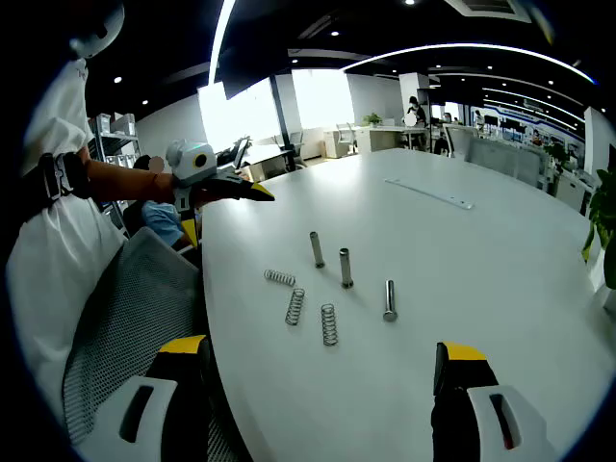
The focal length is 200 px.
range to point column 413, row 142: 3.61 metres.
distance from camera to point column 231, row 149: 2.58 metres.
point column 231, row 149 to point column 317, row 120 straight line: 2.54 metres.
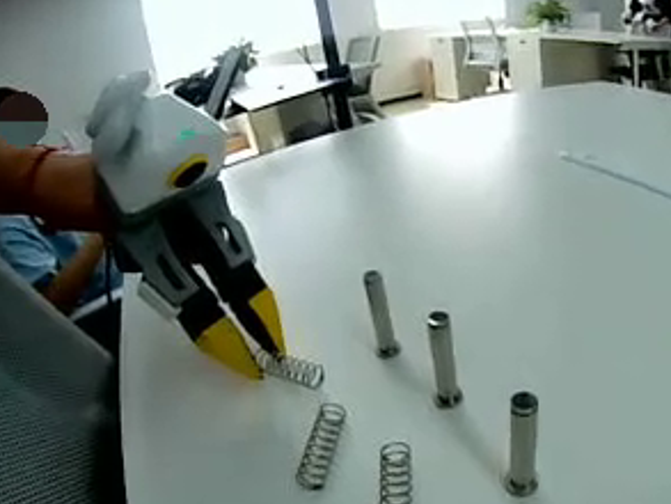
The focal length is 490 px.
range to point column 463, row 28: 4.34 metres.
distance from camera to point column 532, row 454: 0.18 metres.
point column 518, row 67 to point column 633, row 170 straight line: 3.82 metres.
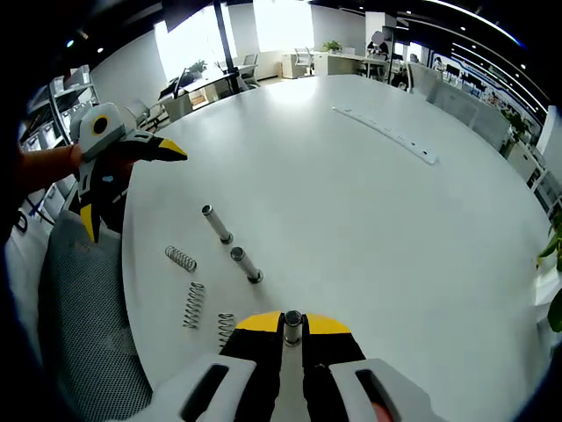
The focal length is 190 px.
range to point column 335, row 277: 0.18 metres.
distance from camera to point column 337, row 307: 0.16 metres.
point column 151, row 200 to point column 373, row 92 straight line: 0.81 metres.
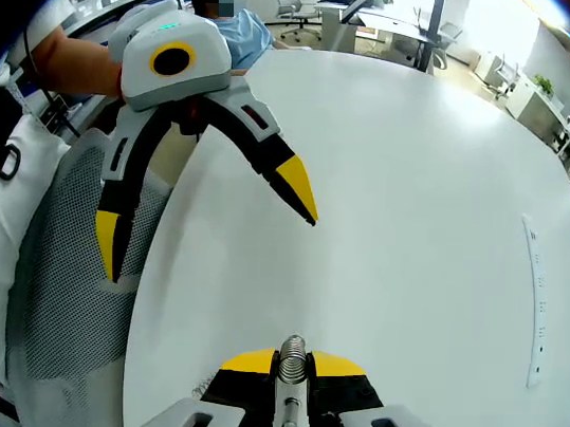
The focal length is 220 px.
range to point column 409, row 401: 0.14 metres.
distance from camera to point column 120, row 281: 0.22 metres.
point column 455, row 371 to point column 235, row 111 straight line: 0.33 metres.
